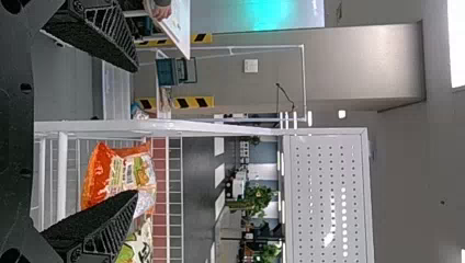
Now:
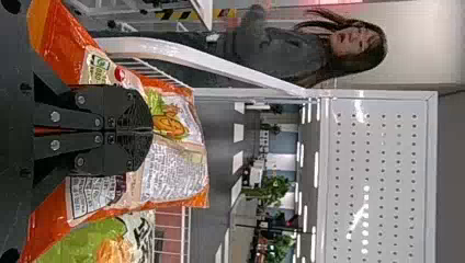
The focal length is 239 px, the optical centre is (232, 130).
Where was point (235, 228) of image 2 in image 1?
[220, 242]
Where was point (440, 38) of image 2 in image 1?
[391, 58]
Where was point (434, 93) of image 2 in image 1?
[365, 129]
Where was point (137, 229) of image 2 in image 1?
[141, 252]
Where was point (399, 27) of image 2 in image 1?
[357, 49]
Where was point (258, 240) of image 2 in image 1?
[244, 252]
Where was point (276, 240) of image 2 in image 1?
[262, 250]
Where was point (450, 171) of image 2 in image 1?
[410, 174]
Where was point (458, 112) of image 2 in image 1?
[412, 121]
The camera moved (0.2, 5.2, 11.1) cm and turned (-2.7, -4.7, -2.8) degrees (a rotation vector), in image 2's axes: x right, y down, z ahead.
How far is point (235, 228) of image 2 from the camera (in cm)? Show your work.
Same point in image 1: (220, 242)
Lens distortion: small
Corrected for the turn = (220, 242) rotated by (2.7, 4.7, 2.8) degrees = (235, 228)
Parallax in x = 235 - 235 = 0 px, too small to triangulate
Depth ≈ 603.0 cm
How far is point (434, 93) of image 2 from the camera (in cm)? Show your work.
Same point in image 1: (365, 129)
Lens distortion: small
Corrected for the turn = (365, 129) rotated by (2.7, 4.7, 2.8) degrees = (392, 125)
Parallax in x = 392 - 434 = -42 px
Pixels from centre = 392 - 232 = 160 px
Depth = (focal length · move right - pixels from centre · move ahead) / parallax = (239 · 0.2 - 160 · 11.1) / (-42) = (47.8 - 1776) / (-42) = -1728.2 / (-42) = 41.1 cm
